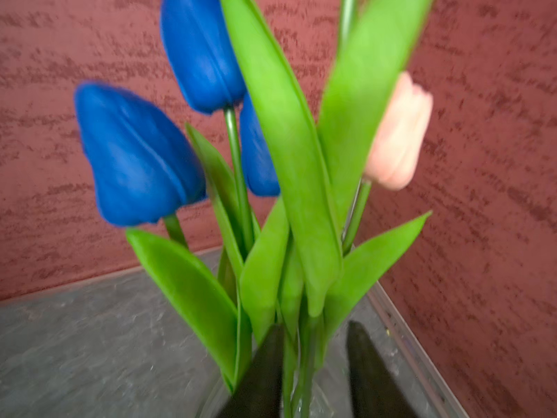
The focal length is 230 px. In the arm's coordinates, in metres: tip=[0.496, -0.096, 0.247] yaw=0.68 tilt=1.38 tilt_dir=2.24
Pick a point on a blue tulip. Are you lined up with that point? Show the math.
Blue tulip: at (125, 159)
Where the gripper would land if it went straight down: (308, 382)
Error right in the picture ≈ -0.062 m
Error up in the picture ≈ 0.019 m
Picture right, in the arm's axes = (cos(yaw), sin(yaw)) = (cos(0.68), sin(0.68)) = (0.778, 0.629)
Picture up, in the arm's axes = (-sin(yaw), cos(yaw)) = (-0.629, 0.778)
Move = error right × picture right + error up × picture up = -0.062 × (0.778, 0.629) + 0.019 × (-0.629, 0.778) = (-0.060, -0.024) m
Target = tip + move = (0.496, -0.096) + (-0.060, -0.024) = (0.436, -0.120) m
Distance to move = √((-0.060)² + (-0.024)²) = 0.065 m
Lined up (within 0.02 m)? 0.065 ≥ 0.02, so no
